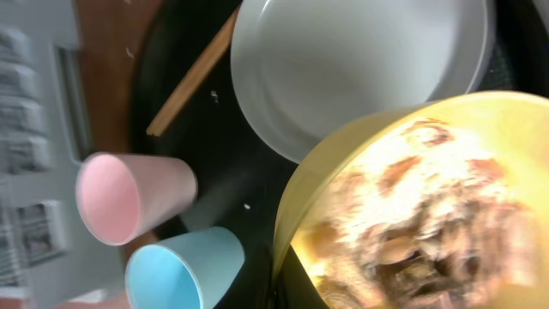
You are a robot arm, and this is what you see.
In this photo, of point (99, 256) and point (401, 238), the more distant one is point (99, 256).
In this photo, of point (58, 221) and point (435, 287), the more distant one is point (58, 221).
In this photo, of point (265, 96) and point (14, 32), the more distant one is point (14, 32).
From the lens, point (264, 145) is about 26.3 cm away.
The actual distance between point (58, 221) and point (401, 238) is close to 34.9 cm.
Measured in 3D, the distance from point (265, 96) to point (99, 256) is 27.9 cm.
